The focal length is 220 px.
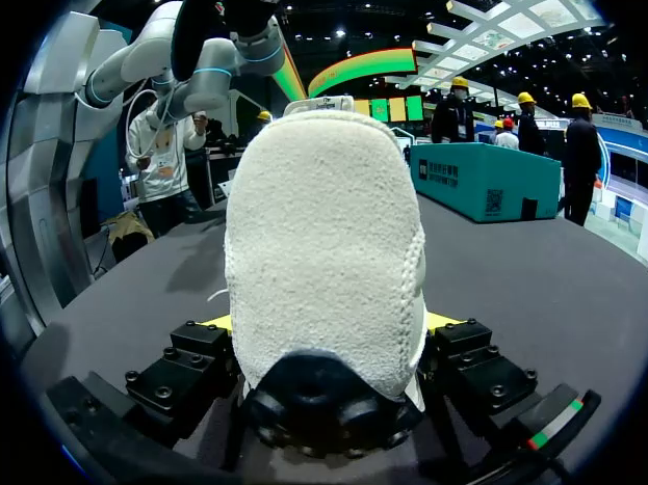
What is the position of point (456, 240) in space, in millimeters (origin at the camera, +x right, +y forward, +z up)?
(181, 265, 1)

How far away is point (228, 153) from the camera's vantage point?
1990 millimetres

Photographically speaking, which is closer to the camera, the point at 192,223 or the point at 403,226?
the point at 403,226

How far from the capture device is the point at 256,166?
62 mm

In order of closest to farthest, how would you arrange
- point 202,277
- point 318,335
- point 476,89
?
point 318,335 → point 202,277 → point 476,89

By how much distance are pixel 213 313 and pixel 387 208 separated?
168 millimetres

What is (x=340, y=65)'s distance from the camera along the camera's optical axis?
17.513 ft

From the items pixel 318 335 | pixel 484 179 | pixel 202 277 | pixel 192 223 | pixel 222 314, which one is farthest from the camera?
pixel 192 223

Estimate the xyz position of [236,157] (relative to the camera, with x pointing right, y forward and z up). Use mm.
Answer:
(-964, 2155, 922)

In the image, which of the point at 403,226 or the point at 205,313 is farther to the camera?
the point at 205,313

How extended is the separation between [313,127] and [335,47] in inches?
303.15

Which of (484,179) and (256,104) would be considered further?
(256,104)

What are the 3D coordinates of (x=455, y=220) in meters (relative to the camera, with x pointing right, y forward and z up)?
(0.233, 0.342, 0.037)

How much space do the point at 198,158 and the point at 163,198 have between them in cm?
88.6

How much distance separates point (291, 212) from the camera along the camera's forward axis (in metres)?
0.060

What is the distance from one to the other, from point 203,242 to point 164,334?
8.61 inches

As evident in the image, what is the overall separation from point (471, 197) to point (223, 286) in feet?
1.337

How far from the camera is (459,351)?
0.206ft

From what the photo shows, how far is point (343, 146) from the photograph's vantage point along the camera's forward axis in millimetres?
60

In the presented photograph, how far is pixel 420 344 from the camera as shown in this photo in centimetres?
6.6

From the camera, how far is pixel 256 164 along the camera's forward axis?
6.2cm

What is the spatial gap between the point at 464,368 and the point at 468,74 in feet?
27.432

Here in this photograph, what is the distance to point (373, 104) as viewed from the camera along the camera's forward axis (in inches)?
231.49
